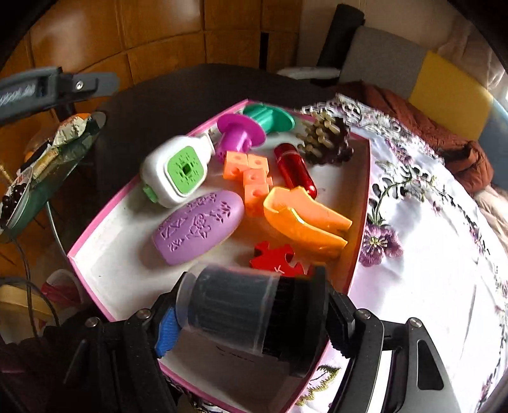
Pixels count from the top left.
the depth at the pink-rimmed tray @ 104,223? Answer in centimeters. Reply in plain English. It's about 13.4 cm away.
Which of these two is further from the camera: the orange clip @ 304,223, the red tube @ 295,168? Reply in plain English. Looks like the red tube.
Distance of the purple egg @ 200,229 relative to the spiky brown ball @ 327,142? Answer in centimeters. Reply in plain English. Somewhere around 14.3 cm.
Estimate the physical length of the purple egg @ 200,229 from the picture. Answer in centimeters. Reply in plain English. I make the purple egg @ 200,229 about 7.1 cm.
